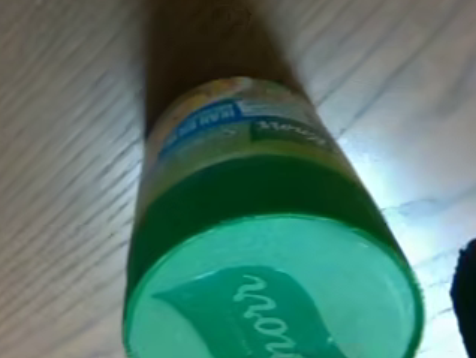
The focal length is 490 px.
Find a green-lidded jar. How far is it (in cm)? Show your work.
Location: (274, 289)
Edges: (135, 228), (386, 228)
Size in the image = 386 - 135 = 251 px
Real size ≈ 5.5 cm
Distance = focal length × real size / size in the image = 490 × 5.5 / 251 = 10.7 cm
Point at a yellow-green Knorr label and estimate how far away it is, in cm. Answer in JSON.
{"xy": [238, 117], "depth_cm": 13.4}
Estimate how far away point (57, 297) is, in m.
0.21
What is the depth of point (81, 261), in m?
0.20
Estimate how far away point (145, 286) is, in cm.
9.9
